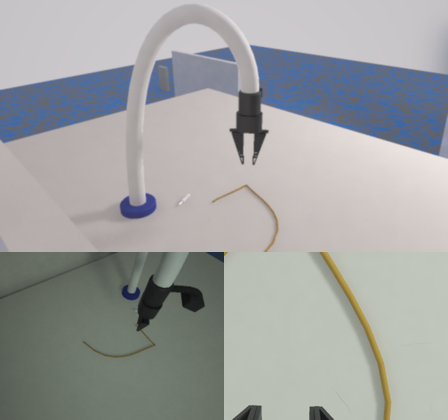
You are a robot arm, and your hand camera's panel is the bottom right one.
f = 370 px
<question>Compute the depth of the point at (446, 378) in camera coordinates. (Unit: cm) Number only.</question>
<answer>29.0</answer>
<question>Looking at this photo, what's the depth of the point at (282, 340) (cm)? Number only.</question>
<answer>27.3</answer>
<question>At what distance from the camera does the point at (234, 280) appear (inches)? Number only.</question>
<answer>10.2</answer>
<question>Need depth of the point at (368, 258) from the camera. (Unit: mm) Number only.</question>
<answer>260</answer>
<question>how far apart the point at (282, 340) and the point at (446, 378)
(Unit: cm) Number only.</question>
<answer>12.6</answer>
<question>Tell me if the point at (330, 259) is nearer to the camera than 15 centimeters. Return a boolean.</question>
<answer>false</answer>
